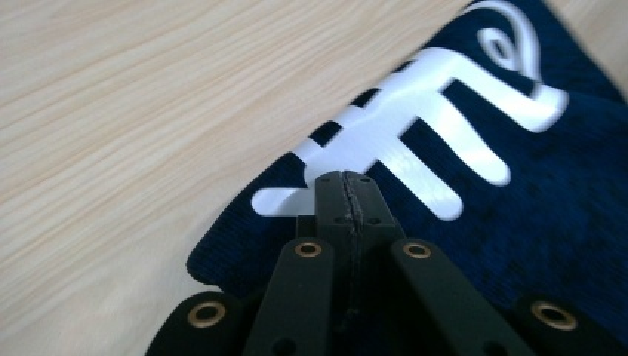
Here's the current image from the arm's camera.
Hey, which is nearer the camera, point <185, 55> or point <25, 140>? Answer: That's point <25, 140>.
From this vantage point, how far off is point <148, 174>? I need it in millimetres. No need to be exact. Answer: About 151 millimeters from the camera.
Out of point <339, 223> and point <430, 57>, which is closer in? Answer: Point <339, 223> is closest.
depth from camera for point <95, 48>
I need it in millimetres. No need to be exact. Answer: It's roughly 185 millimeters from the lens.
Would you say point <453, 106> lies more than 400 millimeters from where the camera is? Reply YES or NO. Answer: NO
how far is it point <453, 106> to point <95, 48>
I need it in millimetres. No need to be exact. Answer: About 206 millimeters, straight-line.
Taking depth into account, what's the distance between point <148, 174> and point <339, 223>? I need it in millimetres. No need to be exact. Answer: Around 109 millimeters, point to point.
